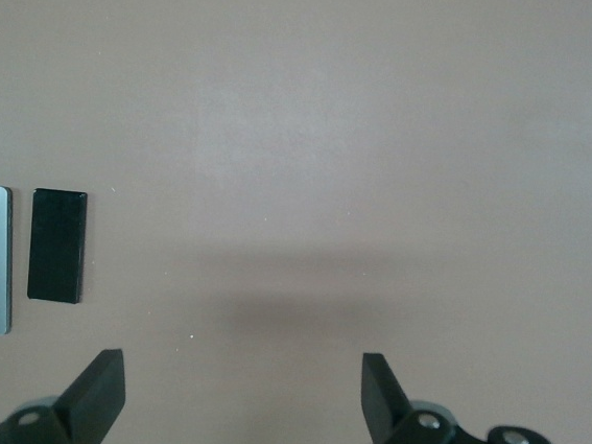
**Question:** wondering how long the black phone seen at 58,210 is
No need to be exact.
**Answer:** approx. 15 centimetres

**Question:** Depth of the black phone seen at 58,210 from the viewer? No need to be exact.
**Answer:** approx. 55 centimetres

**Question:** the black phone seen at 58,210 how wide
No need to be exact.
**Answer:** approx. 8 centimetres

